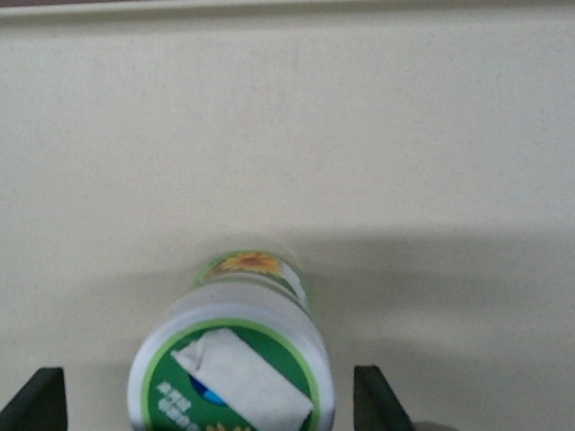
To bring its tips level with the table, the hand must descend six centimetres.
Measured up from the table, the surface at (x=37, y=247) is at zero centimetres.
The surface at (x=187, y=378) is ten centimetres above the table.
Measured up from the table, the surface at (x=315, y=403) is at ten centimetres.
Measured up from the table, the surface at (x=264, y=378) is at ten centimetres.
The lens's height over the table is twenty-one centimetres.
